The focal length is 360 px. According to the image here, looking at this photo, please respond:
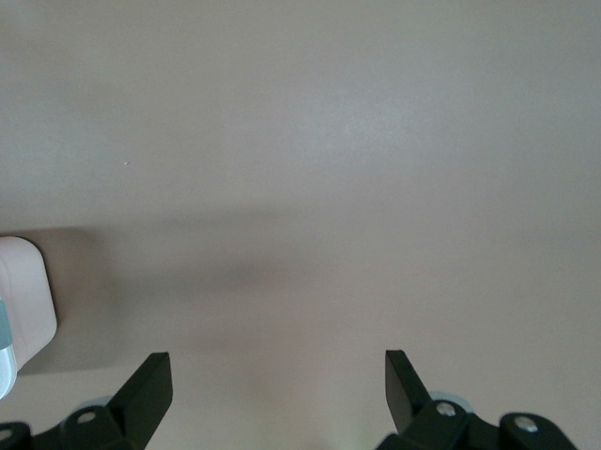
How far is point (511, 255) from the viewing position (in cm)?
61.2

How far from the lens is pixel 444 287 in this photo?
0.621m

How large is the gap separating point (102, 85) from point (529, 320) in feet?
2.653

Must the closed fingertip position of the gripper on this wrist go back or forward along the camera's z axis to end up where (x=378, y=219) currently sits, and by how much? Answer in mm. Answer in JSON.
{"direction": "forward", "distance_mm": 435}

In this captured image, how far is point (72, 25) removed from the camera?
541 millimetres

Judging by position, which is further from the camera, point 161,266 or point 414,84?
point 161,266

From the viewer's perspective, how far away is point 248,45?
549 mm

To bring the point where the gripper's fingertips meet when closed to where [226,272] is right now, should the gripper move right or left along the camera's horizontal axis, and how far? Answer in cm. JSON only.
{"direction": "left", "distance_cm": 11.7}

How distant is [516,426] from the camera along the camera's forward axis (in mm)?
96

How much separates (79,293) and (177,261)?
7.22 inches

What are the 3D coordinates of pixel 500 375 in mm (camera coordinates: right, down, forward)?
(360, 271, 653)

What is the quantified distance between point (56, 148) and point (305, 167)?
39.8cm

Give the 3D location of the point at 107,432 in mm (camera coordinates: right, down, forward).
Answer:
(-56, 59, 103)

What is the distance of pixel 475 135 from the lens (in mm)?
576

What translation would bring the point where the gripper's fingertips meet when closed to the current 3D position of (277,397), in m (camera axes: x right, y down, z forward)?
(-0.035, 0.252, 0.493)

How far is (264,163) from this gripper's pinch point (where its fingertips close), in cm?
45.0

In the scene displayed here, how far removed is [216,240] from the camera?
23.73 inches

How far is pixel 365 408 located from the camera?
66.3cm

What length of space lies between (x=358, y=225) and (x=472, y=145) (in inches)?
8.77

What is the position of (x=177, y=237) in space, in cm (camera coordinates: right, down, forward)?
(-20.7, 1.8, 60.1)

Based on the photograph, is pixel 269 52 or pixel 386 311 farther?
pixel 386 311

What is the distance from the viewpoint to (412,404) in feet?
0.377

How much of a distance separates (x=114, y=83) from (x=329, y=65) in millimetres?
333

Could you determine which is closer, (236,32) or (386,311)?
(236,32)

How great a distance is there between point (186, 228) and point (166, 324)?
17.7 centimetres
